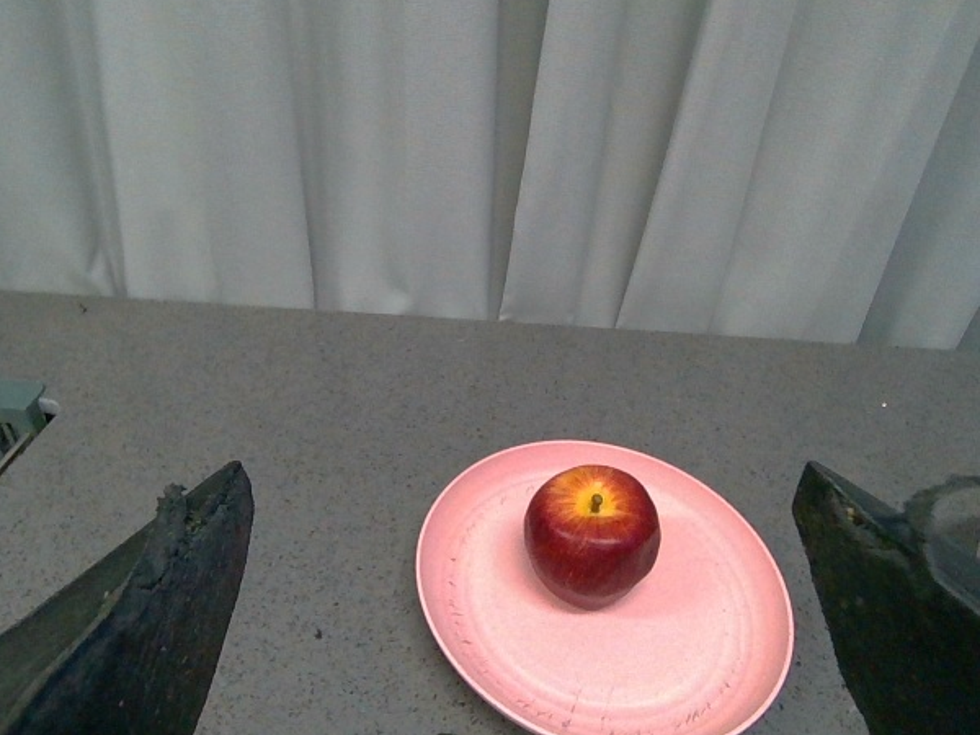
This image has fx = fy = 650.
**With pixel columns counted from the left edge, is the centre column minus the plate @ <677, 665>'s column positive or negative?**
negative

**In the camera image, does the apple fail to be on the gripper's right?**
no

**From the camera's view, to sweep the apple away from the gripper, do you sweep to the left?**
no

